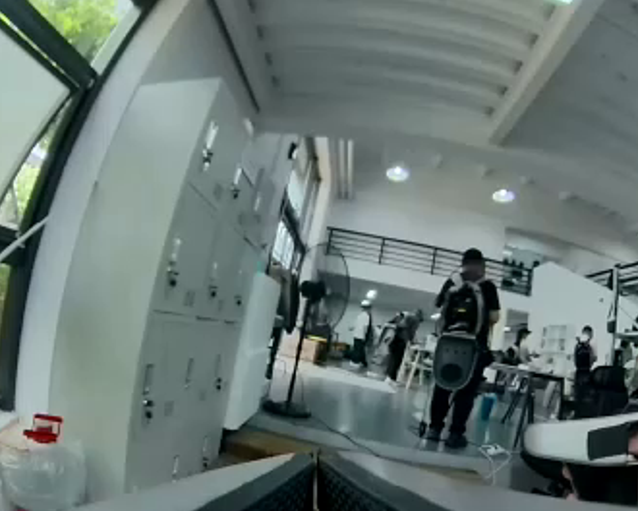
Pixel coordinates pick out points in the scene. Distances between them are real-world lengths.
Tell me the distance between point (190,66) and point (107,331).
1458 millimetres
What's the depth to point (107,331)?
816 millimetres
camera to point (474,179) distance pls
6163 millimetres
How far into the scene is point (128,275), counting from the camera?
861 millimetres
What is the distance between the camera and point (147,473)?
797 millimetres
